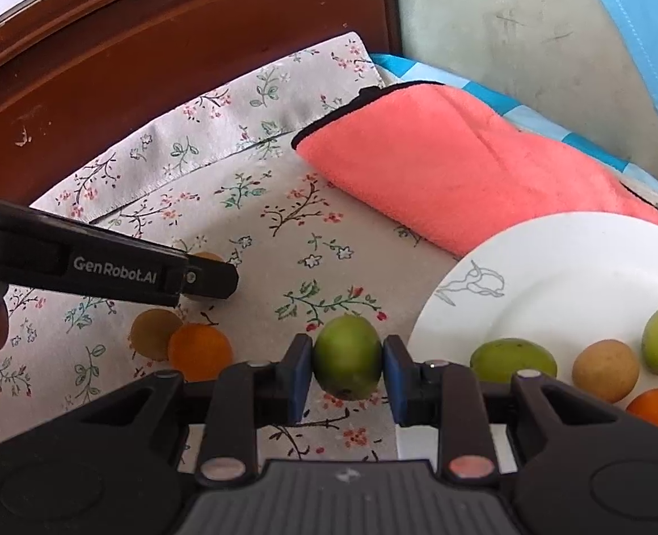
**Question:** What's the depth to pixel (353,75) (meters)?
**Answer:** 0.37 m

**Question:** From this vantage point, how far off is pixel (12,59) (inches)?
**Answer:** 9 in

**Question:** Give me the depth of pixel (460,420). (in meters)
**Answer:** 0.07 m

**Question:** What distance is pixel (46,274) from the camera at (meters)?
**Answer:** 0.10 m

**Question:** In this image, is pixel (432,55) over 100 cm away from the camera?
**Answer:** No

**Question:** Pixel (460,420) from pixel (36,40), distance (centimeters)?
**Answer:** 35 cm

